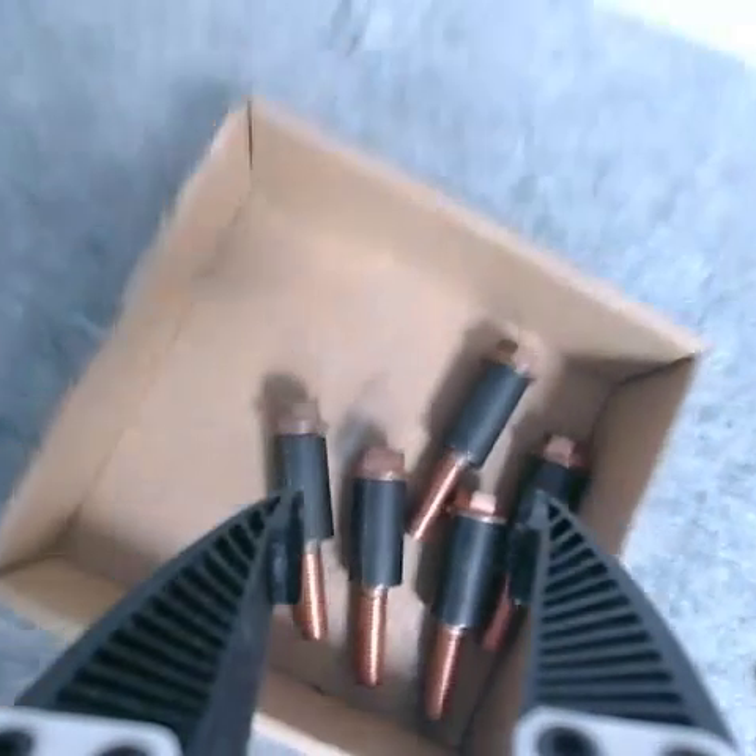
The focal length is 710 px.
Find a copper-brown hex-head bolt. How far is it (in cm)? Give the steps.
Position in the image: (496, 392)
Edge pixels: (423, 539), (517, 350)
Apparent size = sqrt((517 - 423)**2 + (539 - 350)**2) = 211 px
True size ~ 7.2 cm
Depth = focal length * true size / apparent size = 710 * 7.2 / 211 = 24.2 cm
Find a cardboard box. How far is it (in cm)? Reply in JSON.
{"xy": [301, 263], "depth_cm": 25.3}
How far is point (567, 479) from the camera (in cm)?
23.6
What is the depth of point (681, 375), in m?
0.218
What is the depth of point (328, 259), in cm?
25.4
